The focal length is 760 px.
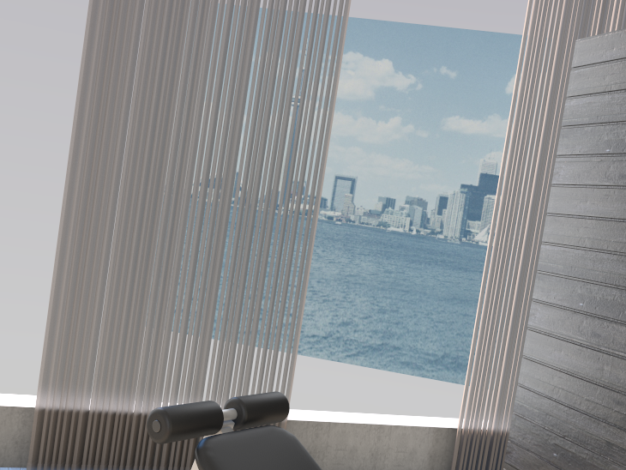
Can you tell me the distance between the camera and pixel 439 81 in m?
32.2

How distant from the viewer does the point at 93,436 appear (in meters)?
3.16

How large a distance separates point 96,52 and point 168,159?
0.52 meters

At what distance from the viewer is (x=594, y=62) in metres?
3.19

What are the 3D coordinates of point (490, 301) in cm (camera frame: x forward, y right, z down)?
(387, 90, 34)

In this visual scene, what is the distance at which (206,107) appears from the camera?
3.23m

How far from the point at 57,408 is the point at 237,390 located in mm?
772

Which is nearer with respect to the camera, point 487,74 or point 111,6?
point 111,6

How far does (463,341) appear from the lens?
105 ft

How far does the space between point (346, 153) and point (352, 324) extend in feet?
24.1

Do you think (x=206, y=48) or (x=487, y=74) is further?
(x=487, y=74)

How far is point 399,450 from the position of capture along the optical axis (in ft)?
12.5

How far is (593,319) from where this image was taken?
299cm

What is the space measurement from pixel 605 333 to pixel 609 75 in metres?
1.03

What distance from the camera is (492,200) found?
31.9 metres

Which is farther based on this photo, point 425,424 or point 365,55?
point 365,55

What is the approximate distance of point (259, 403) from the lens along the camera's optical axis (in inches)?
76.2

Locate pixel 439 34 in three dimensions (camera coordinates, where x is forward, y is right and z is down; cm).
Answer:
(3220, 528, -836)

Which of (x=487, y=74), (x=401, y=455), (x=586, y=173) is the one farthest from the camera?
(x=487, y=74)

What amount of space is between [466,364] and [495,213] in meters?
29.4

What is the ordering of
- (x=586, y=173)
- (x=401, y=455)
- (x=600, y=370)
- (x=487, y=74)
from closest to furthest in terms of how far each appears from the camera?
(x=600, y=370)
(x=586, y=173)
(x=401, y=455)
(x=487, y=74)

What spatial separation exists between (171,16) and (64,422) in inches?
68.5

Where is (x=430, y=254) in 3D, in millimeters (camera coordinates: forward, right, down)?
(32302, 4940, 821)
